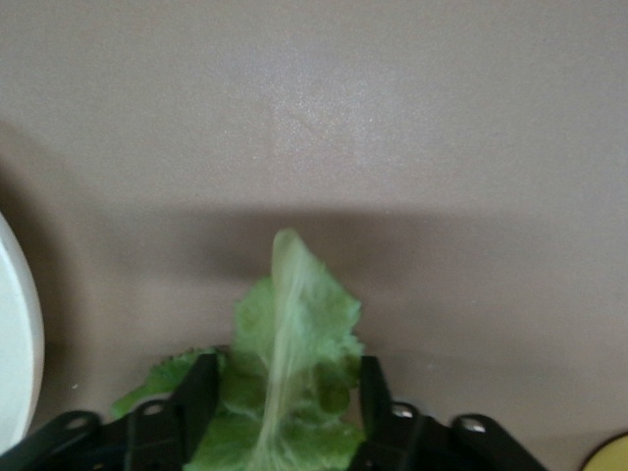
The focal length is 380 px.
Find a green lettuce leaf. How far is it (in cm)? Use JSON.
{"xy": [290, 370], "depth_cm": 13.6}
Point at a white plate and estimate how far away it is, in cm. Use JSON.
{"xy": [21, 313], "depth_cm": 14.0}
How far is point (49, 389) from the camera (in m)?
0.170
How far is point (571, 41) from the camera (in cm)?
14.3
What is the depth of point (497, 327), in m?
0.161
